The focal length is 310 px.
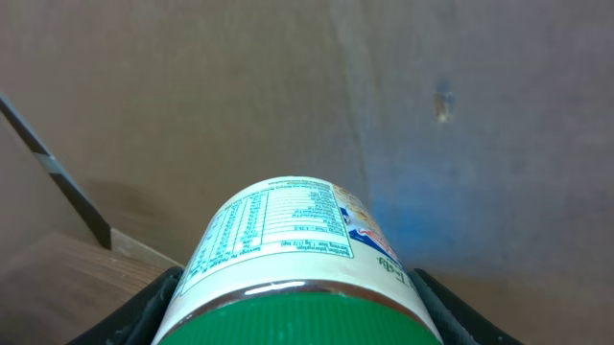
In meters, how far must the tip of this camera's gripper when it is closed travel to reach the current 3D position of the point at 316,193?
0.028

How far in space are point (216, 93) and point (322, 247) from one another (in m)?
0.155

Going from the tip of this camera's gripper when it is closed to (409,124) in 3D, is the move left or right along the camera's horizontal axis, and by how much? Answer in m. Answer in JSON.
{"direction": "right", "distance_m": 0.049}

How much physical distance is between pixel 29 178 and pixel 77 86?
470 millimetres

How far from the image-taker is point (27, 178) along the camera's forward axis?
61.6 cm

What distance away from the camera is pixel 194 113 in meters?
0.224

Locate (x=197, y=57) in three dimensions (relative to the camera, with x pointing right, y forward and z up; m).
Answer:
(-0.066, 0.190, 0.070)

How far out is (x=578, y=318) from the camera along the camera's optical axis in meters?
0.159

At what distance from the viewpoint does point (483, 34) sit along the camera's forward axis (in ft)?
0.358

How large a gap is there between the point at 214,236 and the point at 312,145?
4.10 inches

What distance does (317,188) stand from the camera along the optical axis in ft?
0.325

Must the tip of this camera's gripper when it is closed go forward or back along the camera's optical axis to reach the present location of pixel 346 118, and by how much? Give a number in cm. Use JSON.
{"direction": "forward", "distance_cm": 6.5}

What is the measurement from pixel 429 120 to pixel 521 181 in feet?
0.155

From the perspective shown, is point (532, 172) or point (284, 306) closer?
point (284, 306)

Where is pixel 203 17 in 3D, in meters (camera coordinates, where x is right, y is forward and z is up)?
(-0.055, 0.171, 0.085)

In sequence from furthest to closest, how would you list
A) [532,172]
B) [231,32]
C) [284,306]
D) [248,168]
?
[248,168] → [231,32] → [532,172] → [284,306]

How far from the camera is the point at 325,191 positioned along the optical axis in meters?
0.098

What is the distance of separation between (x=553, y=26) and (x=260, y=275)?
0.117 metres

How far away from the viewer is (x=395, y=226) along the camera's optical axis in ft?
0.628

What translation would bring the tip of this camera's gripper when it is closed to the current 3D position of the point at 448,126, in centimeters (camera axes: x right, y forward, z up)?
(6.3, 4.0, 5.4)

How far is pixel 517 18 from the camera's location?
10.2 centimetres

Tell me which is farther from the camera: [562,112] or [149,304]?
[562,112]

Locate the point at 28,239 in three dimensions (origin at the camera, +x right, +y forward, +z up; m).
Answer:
(-0.561, 0.627, -0.139)

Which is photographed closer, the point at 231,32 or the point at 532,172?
the point at 532,172

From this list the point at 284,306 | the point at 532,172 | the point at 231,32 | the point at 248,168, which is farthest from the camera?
the point at 248,168

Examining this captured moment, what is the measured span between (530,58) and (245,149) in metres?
0.165

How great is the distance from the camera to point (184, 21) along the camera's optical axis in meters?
0.180
